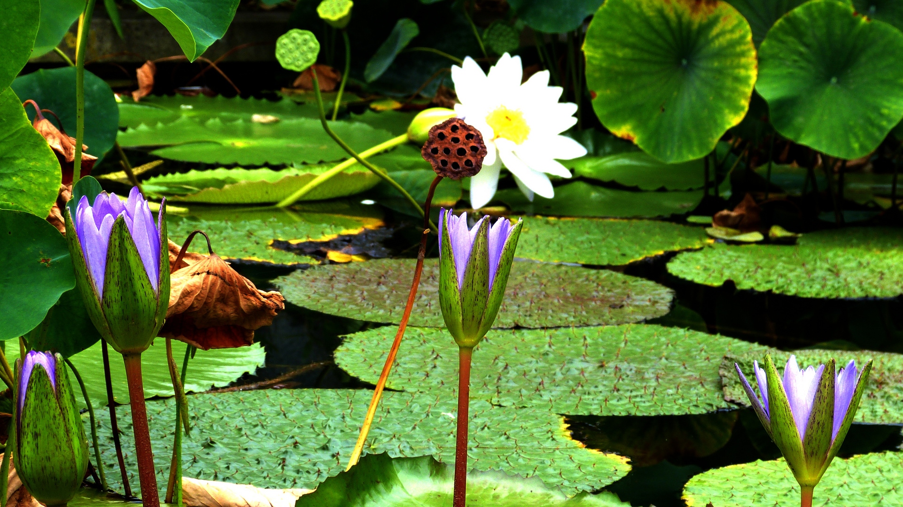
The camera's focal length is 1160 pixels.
Q1. What's the distance from my viewpoint to the purple water lily bud near [122, 268] in centimetres?
A1. 68.1 centimeters

Q2. Which is the more faraway one, the spot at [247, 263] or the spot at [679, 119]?
A2. the spot at [679, 119]

Q3. Which is further off, the spot at [51, 268] or the white water lily flower?
A3. the white water lily flower

Q4. Tell me the distance from the camera to the spot at [458, 295]. [centimetres]
A4. 73.2 centimeters

Q5. Measure the straight-line distance from the white water lily flower near [515, 126] to the purple water lily bud near [122, 268]. [centimetres]
A5. 91.0 centimeters

